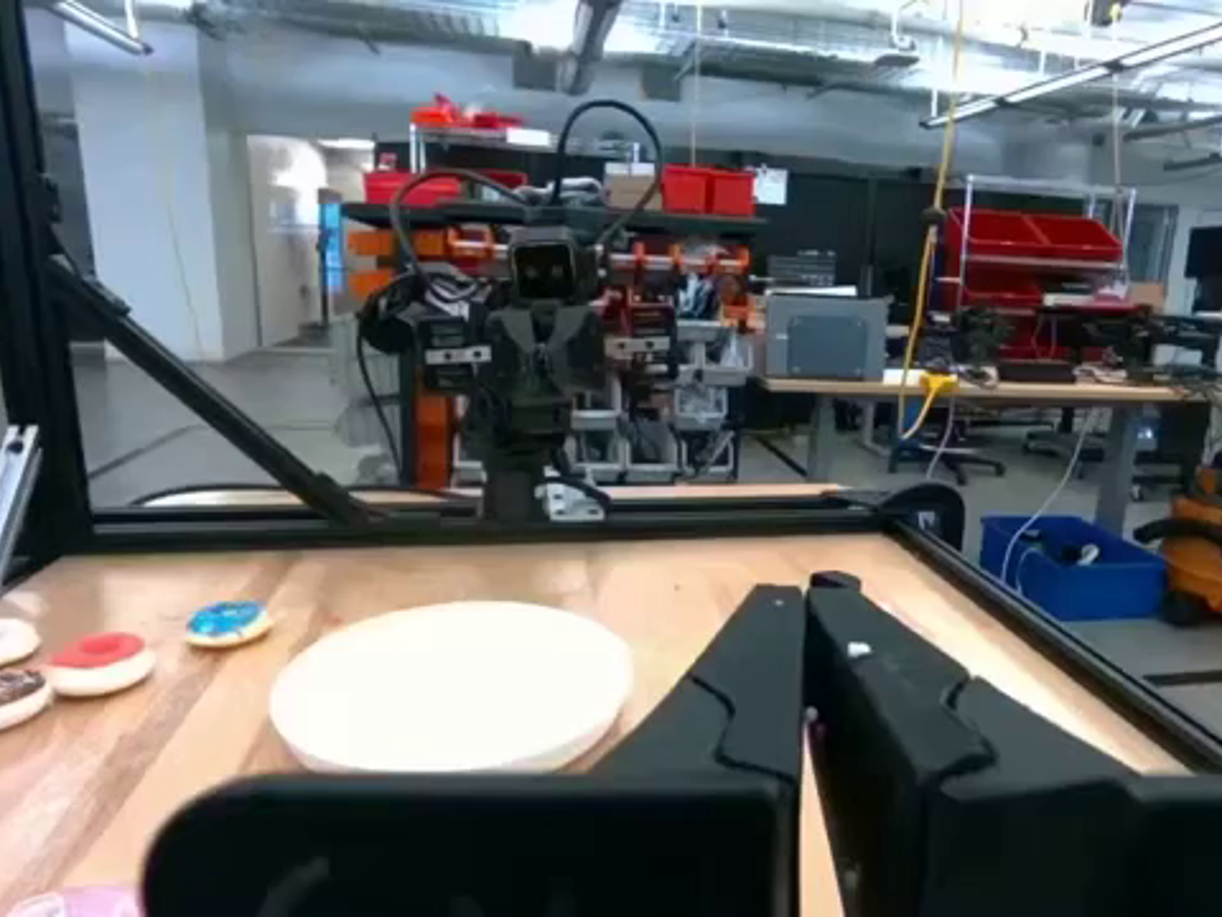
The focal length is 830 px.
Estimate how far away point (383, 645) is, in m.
0.509
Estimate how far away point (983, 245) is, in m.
3.737
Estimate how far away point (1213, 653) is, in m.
2.375
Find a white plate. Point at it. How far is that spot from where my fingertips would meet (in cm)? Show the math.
Where the fingertips would meet: pixel (801, 602), depth ≈ 10.9 cm
White plate: pixel (464, 686), depth ≈ 48.2 cm
Forward = object depth − fingertip depth = 48.2 − 10.9 = 37.3 cm
Right of the fingertips ≈ -16.2 cm
Down from the fingertips ≈ 11.3 cm
Distance = √(forward² + right² + down²) = √(37.3² + (-16.2)² + 11.3²) = 42.2 cm
